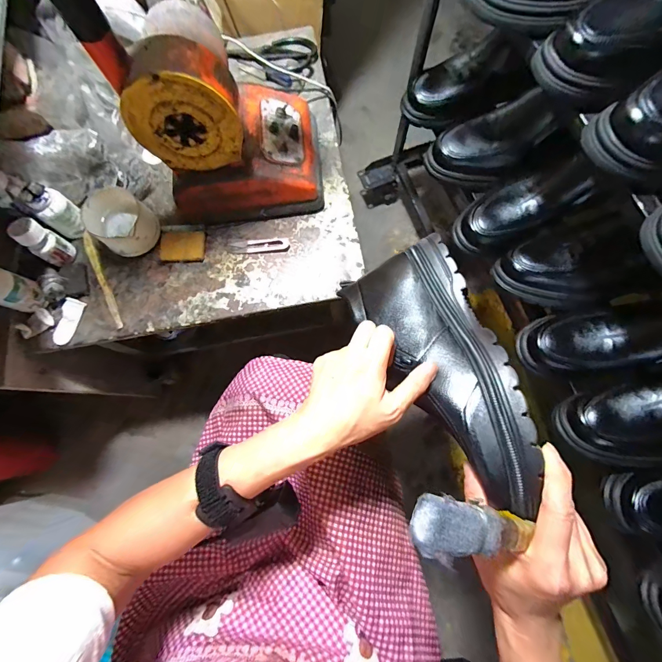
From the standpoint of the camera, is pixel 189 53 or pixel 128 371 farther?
pixel 128 371

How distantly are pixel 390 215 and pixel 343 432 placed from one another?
0.841 metres

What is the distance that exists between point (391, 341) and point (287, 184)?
1.076 feet

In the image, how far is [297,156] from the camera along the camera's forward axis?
500mm

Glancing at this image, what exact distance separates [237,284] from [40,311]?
309 millimetres

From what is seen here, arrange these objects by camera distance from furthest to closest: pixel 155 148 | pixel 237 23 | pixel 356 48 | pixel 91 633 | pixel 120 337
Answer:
pixel 356 48 → pixel 237 23 → pixel 120 337 → pixel 155 148 → pixel 91 633

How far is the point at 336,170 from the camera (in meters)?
0.563

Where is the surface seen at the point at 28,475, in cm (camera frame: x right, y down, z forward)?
(-74.6, 35.5, 79.6)

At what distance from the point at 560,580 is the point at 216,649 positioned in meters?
0.305

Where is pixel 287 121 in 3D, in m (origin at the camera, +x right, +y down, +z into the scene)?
(-0.068, -0.327, 0.504)

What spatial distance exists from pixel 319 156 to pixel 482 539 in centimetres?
58.3

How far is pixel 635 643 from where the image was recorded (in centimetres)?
62.7

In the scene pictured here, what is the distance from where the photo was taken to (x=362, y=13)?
3.761 ft

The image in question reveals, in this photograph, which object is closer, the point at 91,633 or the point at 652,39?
the point at 91,633

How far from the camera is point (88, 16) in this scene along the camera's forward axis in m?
0.304

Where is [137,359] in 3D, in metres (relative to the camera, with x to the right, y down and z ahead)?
(-0.433, 0.064, 0.720)

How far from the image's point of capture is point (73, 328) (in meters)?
0.512

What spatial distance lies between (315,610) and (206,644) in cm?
10.8

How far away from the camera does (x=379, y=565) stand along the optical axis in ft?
1.191

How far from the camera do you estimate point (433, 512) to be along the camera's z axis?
166 mm

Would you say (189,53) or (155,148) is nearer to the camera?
(189,53)

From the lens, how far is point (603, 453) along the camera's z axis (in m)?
0.438

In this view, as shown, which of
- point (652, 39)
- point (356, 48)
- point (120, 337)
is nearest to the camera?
point (652, 39)
